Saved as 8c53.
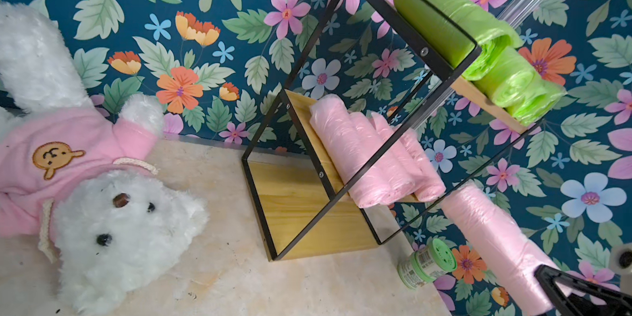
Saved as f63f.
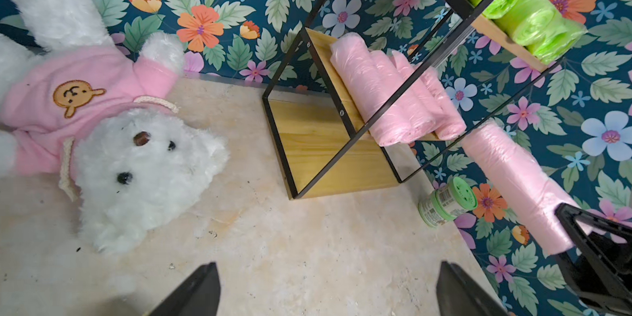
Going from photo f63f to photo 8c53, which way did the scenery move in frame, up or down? down
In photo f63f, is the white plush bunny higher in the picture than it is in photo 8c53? yes
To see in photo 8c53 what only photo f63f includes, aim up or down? down
